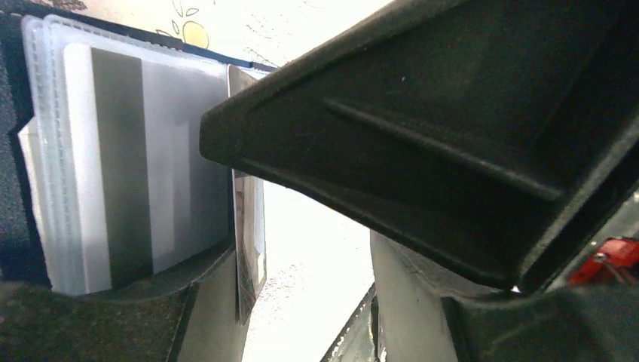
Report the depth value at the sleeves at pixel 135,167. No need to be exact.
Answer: Around 3 inches.
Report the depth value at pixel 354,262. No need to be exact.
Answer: Around 12 inches.
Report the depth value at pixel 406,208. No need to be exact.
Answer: Around 3 inches.
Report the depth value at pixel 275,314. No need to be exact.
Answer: Around 7 inches.
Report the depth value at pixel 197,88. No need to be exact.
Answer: Around 4 inches.
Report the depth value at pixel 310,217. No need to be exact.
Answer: Around 8 inches.
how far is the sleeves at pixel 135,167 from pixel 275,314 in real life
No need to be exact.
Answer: Around 5 inches.
